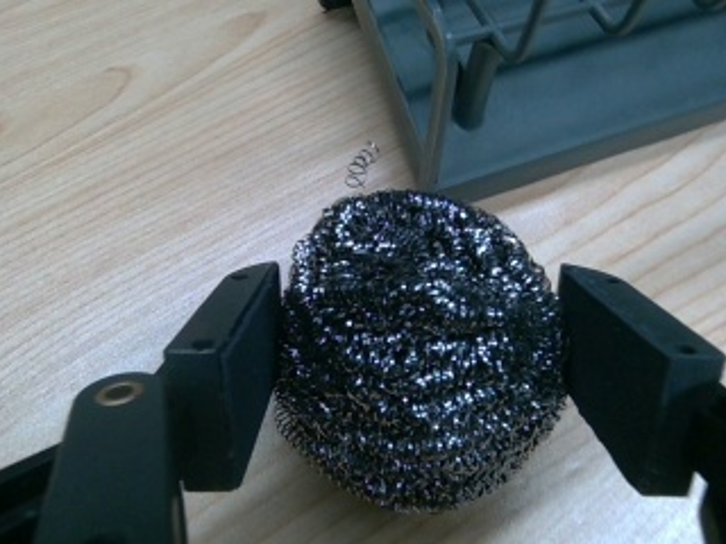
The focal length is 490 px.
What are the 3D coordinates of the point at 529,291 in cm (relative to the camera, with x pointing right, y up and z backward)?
(2.8, -0.3, -8.2)

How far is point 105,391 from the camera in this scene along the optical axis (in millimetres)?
66

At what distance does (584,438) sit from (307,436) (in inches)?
3.00

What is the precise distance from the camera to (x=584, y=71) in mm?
142

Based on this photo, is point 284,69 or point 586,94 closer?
point 586,94

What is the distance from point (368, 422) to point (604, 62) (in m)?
0.130

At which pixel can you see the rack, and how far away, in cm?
(613,91), 14.3 cm

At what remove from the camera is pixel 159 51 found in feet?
0.548

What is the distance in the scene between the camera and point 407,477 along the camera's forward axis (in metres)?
0.075

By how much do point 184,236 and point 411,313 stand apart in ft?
0.287

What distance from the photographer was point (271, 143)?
0.153m

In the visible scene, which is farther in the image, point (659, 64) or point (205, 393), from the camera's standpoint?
point (659, 64)

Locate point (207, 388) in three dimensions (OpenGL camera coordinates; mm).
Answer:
(-21, -16, -67)

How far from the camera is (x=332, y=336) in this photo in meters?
0.077

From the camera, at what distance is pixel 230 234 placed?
0.140 metres

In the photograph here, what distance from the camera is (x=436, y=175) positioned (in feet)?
0.429

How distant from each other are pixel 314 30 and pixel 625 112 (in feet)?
0.348

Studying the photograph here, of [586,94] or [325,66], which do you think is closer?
[586,94]
